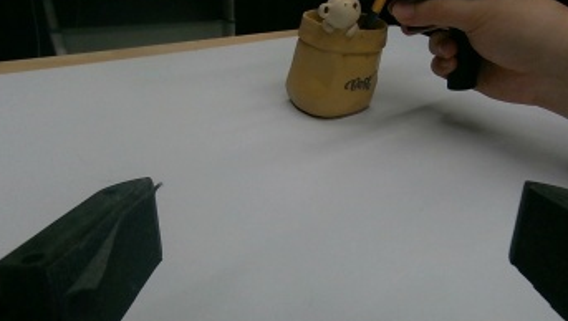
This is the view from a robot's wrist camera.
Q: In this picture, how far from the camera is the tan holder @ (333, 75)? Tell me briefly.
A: 30.0 centimeters from the camera.
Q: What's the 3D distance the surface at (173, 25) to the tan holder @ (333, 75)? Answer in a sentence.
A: My estimate is 159.6 centimeters.
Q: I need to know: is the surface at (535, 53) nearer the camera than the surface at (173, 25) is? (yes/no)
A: Yes
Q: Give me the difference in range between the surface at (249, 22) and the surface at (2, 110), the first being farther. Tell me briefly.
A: Close to 157.5 centimeters.
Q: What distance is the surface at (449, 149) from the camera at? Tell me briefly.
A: Looks like 29.7 centimeters.
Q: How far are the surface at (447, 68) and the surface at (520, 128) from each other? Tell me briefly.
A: roughly 11.1 centimeters
